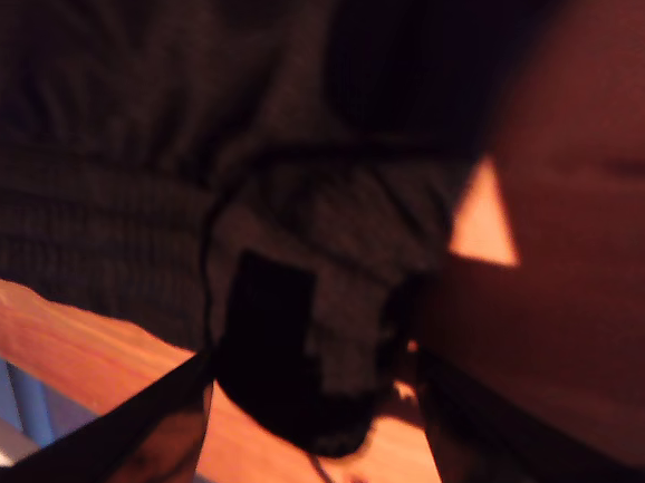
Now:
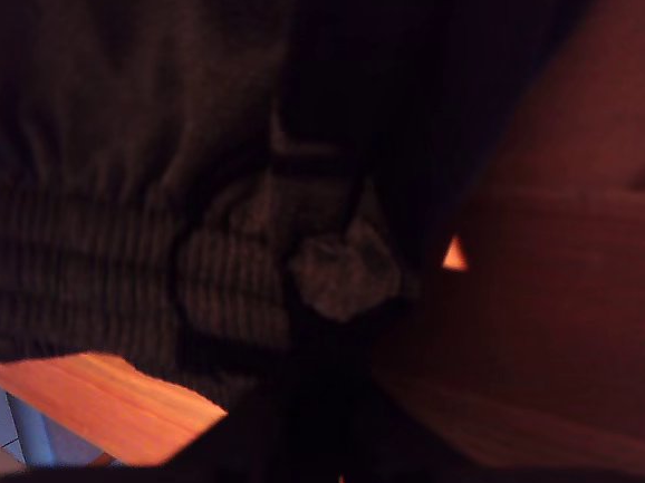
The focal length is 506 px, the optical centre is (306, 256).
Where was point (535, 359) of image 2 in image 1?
[477, 317]
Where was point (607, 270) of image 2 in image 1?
[532, 238]
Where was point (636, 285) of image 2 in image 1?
[555, 249]
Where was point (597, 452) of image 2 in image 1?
[529, 396]
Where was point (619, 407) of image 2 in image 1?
[545, 355]
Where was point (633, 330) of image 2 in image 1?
[554, 288]
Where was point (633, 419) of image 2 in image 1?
[557, 366]
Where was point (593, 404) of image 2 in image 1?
[524, 354]
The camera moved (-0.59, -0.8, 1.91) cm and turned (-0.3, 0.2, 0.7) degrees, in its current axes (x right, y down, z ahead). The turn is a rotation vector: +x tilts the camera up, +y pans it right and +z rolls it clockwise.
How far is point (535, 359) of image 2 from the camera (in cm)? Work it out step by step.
In image 1: (477, 317)
Lens distortion: small
Corrected for the turn = (477, 317) rotated by (0.3, -0.2, -0.7) degrees = (476, 312)
Parallax in x = 476 - 535 = -59 px
Pixels from centre = 476 - 306 = 170 px
Depth = (focal length * move right - pixels from centre * move ahead) / parallax = (506 * (-0.59) - 170 * 1.91) / (-59) = (-298.54 - 324.7) / (-59) = -623.24 / (-59) = 10.6 cm
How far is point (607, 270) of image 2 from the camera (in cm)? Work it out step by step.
In image 1: (532, 238)
Lens distortion: small
Corrected for the turn = (532, 238) rotated by (0.3, -0.2, -0.7) degrees = (530, 233)
Parallax in x = 530 - 607 = -77 px
Pixels from centre = 530 - 306 = 224 px
Depth = (focal length * move right - pixels from centre * move ahead) / parallax = (506 * (-0.59) - 224 * 1.91) / (-77) = (-298.54 - 427.84) / (-77) = -726.38 / (-77) = 9.4 cm
